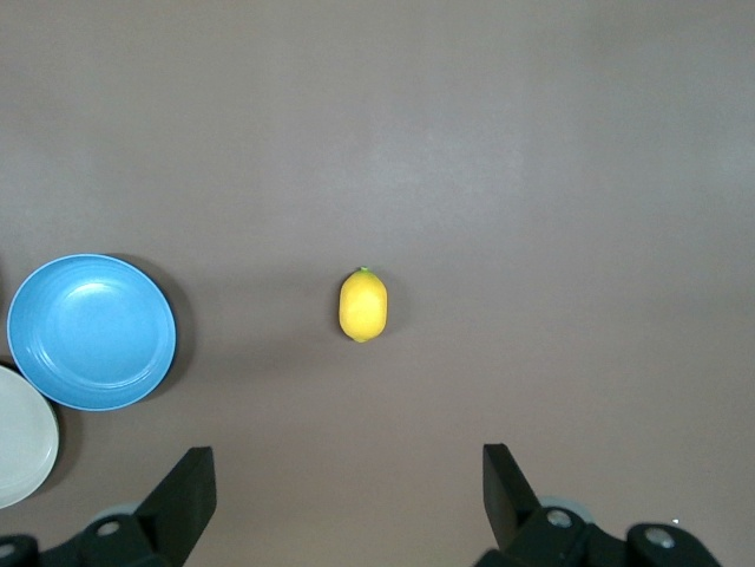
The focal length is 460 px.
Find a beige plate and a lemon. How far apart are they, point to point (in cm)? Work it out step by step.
Beige plate: pixel (24, 436), depth ≈ 57.7 cm
Lemon: pixel (365, 305), depth ≈ 54.0 cm
Difference in the image plane ≈ 46.8 cm
Depth difference = 57.7 - 54.0 = 3.7 cm
Distance = √(difference in the image plane² + depth difference²) = √(46.8² + 3.7²) = 46.9 cm
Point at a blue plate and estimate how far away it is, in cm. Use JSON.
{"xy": [92, 332], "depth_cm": 57.0}
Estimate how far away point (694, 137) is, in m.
0.601
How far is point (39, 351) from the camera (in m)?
0.558
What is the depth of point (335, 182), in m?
0.577
